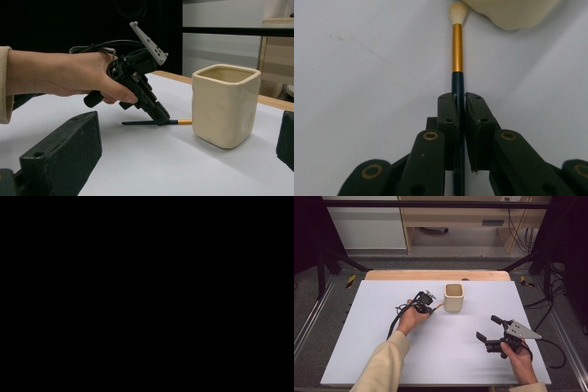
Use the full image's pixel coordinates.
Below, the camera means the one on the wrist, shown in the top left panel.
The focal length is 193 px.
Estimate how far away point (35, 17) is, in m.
1.117
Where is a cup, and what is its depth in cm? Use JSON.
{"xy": [224, 104], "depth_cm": 25.0}
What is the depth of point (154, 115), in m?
0.347
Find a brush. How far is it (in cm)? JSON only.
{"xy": [184, 121], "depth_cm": 36.3}
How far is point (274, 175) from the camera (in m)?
0.240
